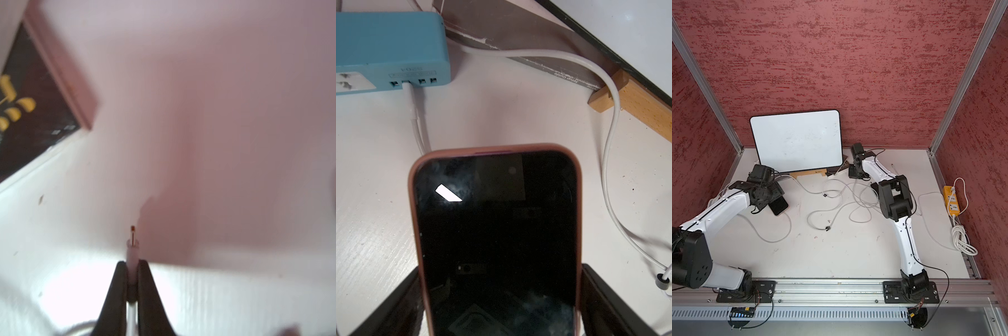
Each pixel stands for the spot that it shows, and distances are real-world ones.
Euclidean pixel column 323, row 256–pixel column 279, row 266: 0.8 in
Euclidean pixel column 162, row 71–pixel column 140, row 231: 3.2 in
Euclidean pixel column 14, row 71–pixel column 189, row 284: 5.4 in
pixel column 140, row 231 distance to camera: 4.1 in
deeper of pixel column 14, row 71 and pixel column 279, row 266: pixel column 279, row 266
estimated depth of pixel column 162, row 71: 3.8 in
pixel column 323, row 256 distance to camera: 4.4 in
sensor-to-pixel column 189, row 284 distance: 4.3 in
